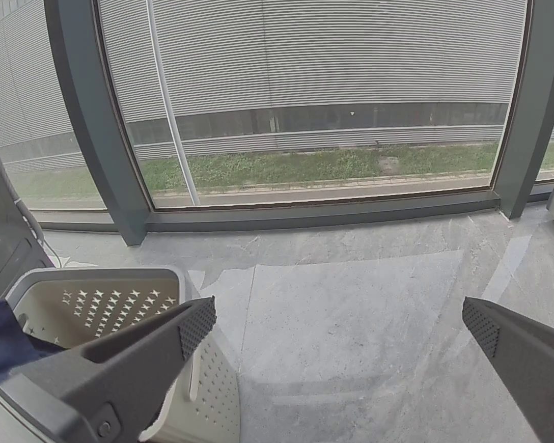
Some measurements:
If I'm looking through this camera, how far away is the spot at (513, 208)?
1. 75.4 centimetres 2. 122.1 centimetres
1
Of the spot at (147, 252) and the spot at (212, 117), which sits deeper in the scene?
1. the spot at (212, 117) 2. the spot at (147, 252)
2
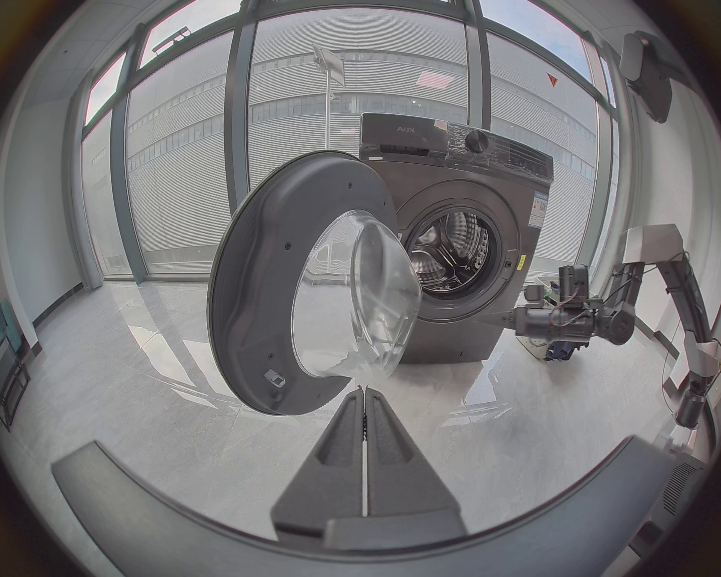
If I'm looking through this camera, how far away is the spot at (449, 191)?
1. 44.6 centimetres 2. 83.5 centimetres
1
Of the spot at (473, 365) and the spot at (498, 254), which sits deeper in the scene?
1. the spot at (473, 365) 2. the spot at (498, 254)
1
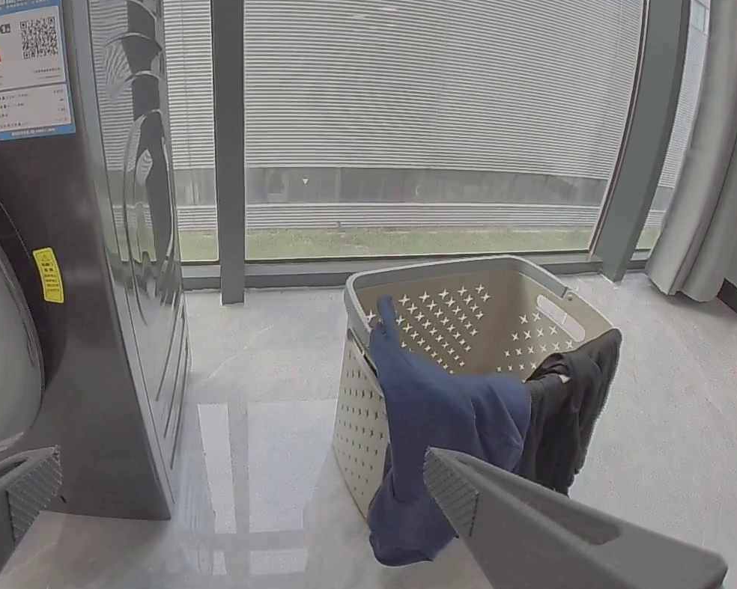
If I'm looking through this camera, how far away is the blue garment at (428, 433)?
1. 39.0 centimetres 2. 18.7 centimetres 3. 9.0 centimetres 4. 4.3 centimetres
1
Of the spot at (469, 102) and the basket at (469, 310), which sits deeper in the scene?
1. the spot at (469, 102) 2. the basket at (469, 310)
1
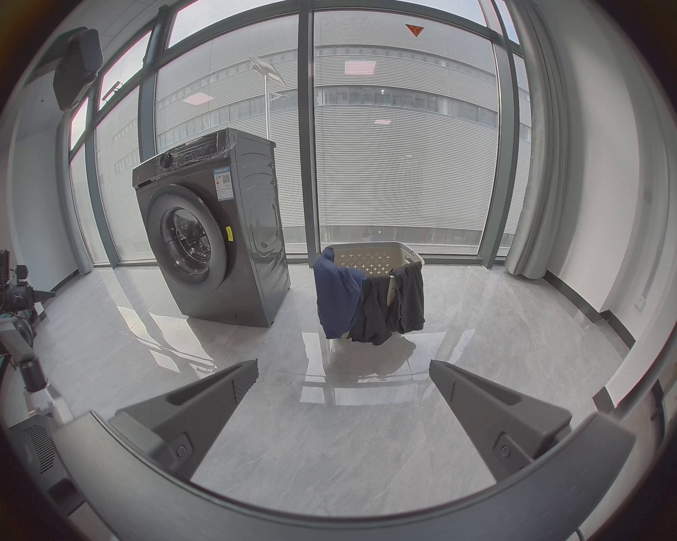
If I'm looking through this camera, how far away is the basket at (378, 257)?
1. 86.0 centimetres 2. 55.0 centimetres 3. 134.5 centimetres 4. 210.5 centimetres
1
Of the spot at (222, 267) and the spot at (447, 256), which sits deeper in the scene?
1. the spot at (222, 267) 2. the spot at (447, 256)
2
